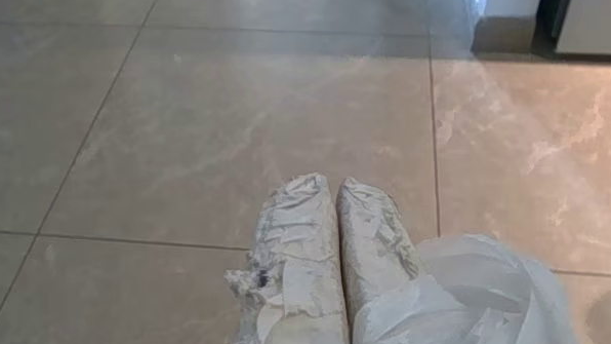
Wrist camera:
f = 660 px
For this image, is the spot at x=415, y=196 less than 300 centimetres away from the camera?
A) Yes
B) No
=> A
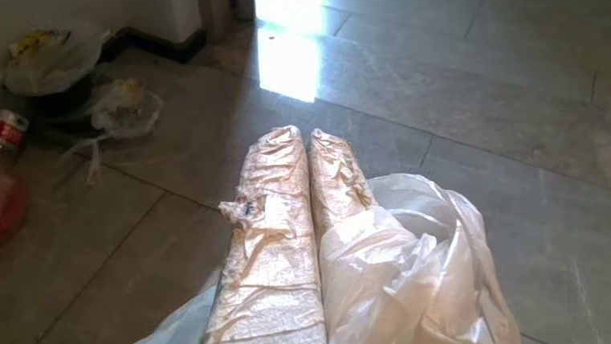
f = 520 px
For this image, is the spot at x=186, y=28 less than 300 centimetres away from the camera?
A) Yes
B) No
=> A
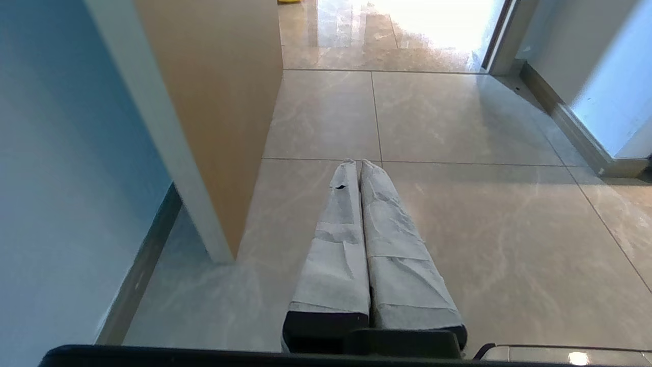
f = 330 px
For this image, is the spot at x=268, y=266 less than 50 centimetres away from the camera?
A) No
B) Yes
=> A
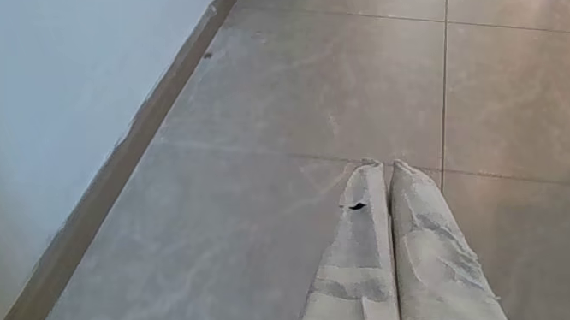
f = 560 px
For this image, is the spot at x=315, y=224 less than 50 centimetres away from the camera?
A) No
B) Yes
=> A
